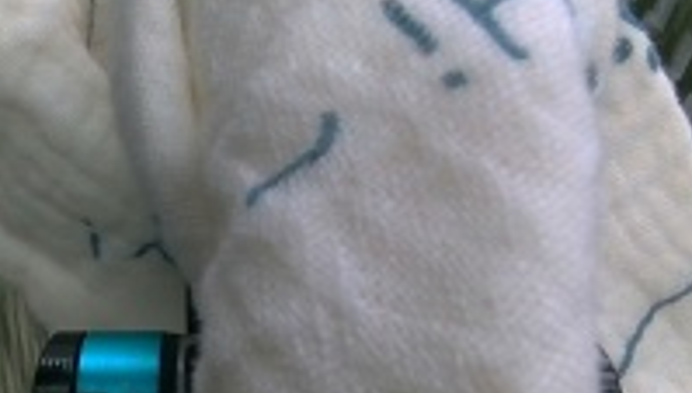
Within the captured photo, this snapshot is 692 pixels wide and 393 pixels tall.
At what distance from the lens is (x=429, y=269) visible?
0.211 ft

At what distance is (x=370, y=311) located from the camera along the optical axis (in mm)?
63

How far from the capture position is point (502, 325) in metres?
0.062

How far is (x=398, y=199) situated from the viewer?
6.6cm

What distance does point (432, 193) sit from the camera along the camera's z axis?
0.217 ft

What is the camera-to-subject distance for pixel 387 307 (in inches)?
2.50

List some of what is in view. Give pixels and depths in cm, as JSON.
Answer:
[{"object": "cloth", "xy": [384, 203], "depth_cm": 6.7}]

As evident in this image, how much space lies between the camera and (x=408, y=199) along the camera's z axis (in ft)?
0.218

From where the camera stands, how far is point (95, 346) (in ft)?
0.296

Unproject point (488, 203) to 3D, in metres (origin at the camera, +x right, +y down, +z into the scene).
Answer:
(0.011, 0.001, 0.065)
